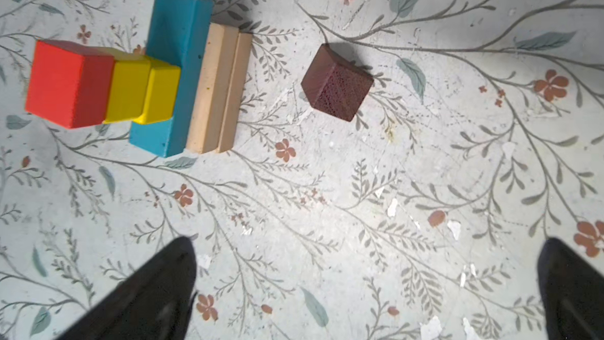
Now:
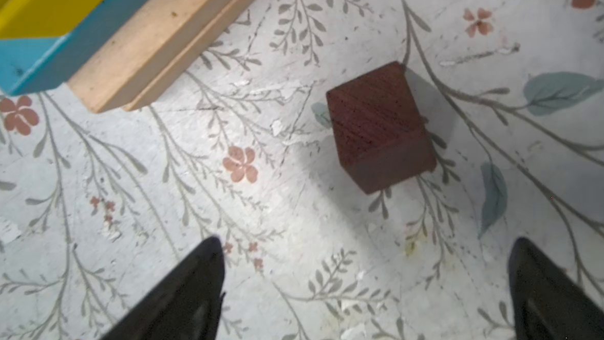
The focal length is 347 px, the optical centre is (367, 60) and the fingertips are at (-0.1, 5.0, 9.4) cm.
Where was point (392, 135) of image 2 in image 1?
[342, 82]
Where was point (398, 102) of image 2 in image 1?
[334, 63]
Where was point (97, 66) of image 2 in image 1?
[192, 131]
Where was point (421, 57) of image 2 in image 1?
[332, 33]
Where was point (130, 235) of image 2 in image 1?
[256, 225]
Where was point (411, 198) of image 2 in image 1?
[373, 107]
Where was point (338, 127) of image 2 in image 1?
[316, 98]
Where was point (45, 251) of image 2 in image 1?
[225, 261]
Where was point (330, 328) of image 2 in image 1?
[379, 214]
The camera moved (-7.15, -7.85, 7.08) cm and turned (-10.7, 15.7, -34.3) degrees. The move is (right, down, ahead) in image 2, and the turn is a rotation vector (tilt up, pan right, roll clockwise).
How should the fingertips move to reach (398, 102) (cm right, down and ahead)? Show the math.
Match in image 1: (334, 63)
Lens distortion: small
Without the rotation = (334, 63) rotated by (10.7, -15.7, 34.3) degrees = (261, -51)
Disparity in y = -51 - 102 = -153 px
Pixels from centre = -51 - 60 = -111 px
Depth = (focal length * move down - pixels from centre * move ahead) / disparity = (347 * (-7.85) - (-111) * 7.08) / (-153) = (-2723.95 - (-785.88)) / (-153) = -1938.07 / (-153) = 12.7 cm
Right of the camera = (x - centre x) * depth / focal length = (398 - 367) * 12.7 / 347 = 1.1 cm
Down from the camera = (y - centre y) * depth / focal length = (102 - 60) * 12.7 / 347 = 1.5 cm
Offset = (right, down, depth) - fingertips = (1.1, 1.5, 12.7) - (-0.1, 5.0, 9.4) = (1.2, -3.5, 3.3) cm
Between the fingers? no
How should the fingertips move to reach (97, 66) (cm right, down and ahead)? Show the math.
Match in image 1: (192, 131)
Lens distortion: small
Without the rotation = (192, 131) rotated by (10.7, -15.7, 34.3) degrees = (61, -90)
Disparity in y = -90 - 66 = -156 px
Pixels from centre = -90 - 60 = -150 px
Depth = (focal length * move down - pixels from centre * move ahead) / disparity = (347 * (-7.85) - (-150) * 7.08) / (-156) = (-2723.95 - (-1062)) / (-156) = -1661.95 / (-156) = 10.7 cm
Right of the camera = (x - centre x) * depth / focal length = (97 - 367) * 10.7 / 347 = -8.3 cm
Down from the camera = (y - centre y) * depth / focal length = (66 - 60) * 10.7 / 347 = 0.2 cm
Offset = (right, down, depth) - fingertips = (-8.3, 0.2, 10.7) - (-0.1, 5.0, 9.4) = (-8.2, -4.8, 1.3) cm
Between the fingers? no
